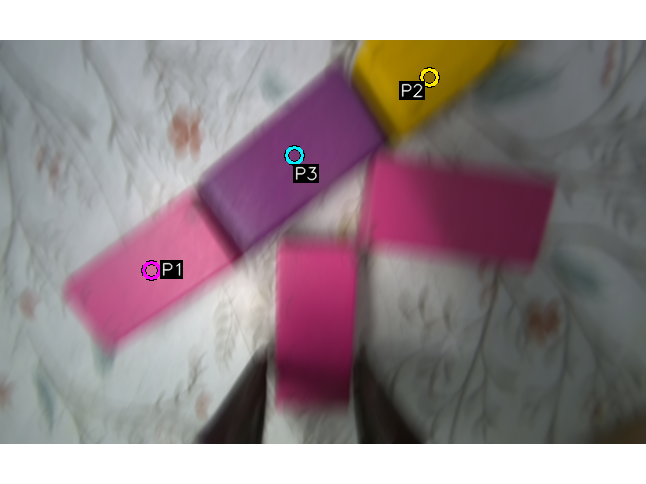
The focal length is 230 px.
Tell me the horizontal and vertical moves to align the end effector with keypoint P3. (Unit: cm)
0.7 centimeters to the left, 7.7 centimeters up
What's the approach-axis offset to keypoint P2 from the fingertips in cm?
2.1 centimeters
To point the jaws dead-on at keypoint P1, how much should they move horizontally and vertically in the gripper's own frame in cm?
5.8 centimeters to the left, 4.2 centimeters up
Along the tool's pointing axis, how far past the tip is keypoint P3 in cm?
1.6 centimeters
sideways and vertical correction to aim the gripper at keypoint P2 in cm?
3.6 centimeters to the right, 9.8 centimeters up
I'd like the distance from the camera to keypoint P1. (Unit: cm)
8.1 centimeters
